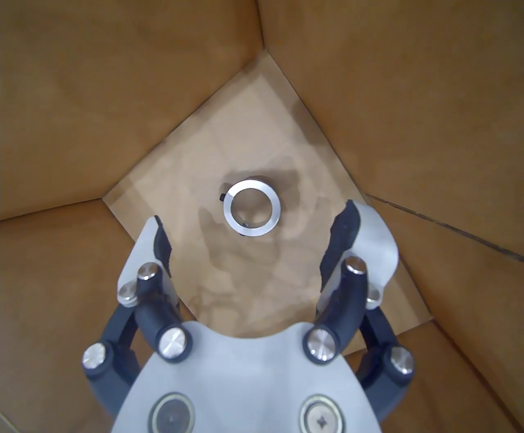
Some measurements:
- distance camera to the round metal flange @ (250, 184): 15.8 centimetres.
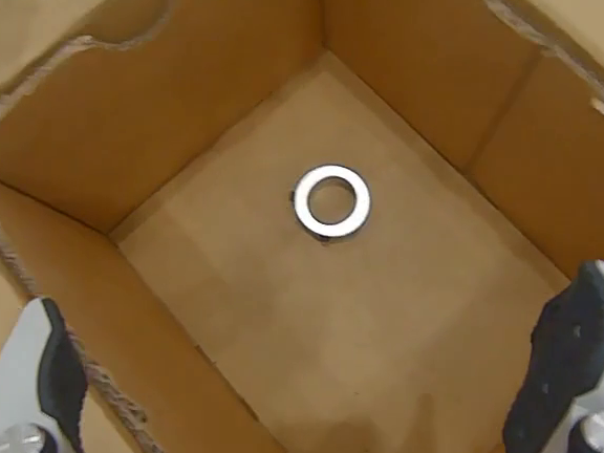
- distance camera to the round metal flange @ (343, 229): 33.1 centimetres.
